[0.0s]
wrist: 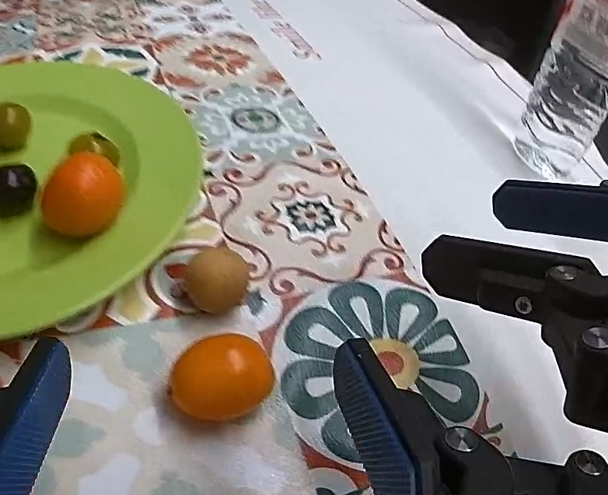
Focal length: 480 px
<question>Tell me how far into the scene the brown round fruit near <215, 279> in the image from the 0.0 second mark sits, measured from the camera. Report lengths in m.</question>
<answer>0.189</answer>
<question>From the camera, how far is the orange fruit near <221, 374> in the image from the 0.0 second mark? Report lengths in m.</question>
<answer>0.157</answer>
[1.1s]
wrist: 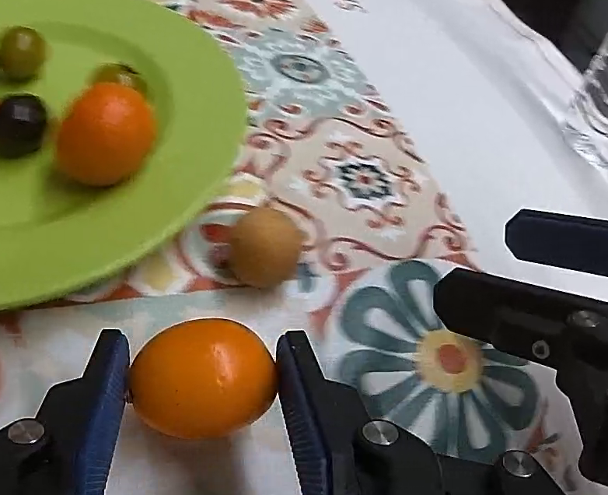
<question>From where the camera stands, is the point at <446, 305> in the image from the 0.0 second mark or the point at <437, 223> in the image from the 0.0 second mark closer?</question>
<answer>point at <446, 305> in the image from the 0.0 second mark</answer>
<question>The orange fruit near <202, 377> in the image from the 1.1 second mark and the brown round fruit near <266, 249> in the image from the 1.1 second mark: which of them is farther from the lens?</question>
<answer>brown round fruit</answer>
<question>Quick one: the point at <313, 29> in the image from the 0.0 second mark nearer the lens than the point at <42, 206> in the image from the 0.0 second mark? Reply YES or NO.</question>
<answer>NO</answer>
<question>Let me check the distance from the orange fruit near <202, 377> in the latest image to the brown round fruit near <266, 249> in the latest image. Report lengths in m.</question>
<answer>0.059</answer>
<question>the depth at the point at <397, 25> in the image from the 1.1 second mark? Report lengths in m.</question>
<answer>0.349</answer>
